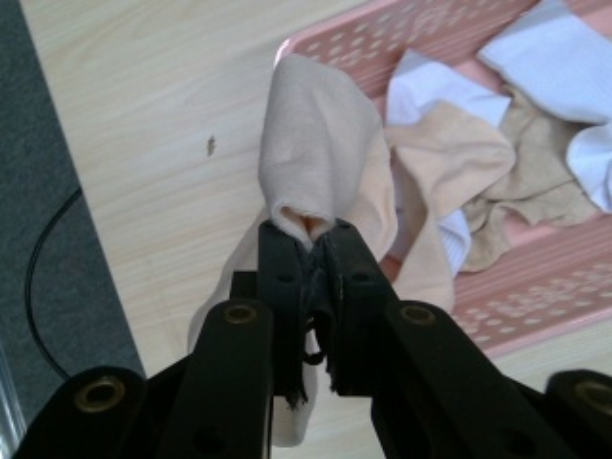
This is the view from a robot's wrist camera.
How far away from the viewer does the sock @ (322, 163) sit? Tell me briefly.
Estimated at 11.7 cm.
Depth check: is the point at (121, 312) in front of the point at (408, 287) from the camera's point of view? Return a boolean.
False
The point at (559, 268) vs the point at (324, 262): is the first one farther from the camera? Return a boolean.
True
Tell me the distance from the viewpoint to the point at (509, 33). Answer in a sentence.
I'd say 31.0 cm.
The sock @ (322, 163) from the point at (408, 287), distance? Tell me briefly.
Looks like 15.7 cm.
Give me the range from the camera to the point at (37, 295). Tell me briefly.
93.7 cm, roughly.
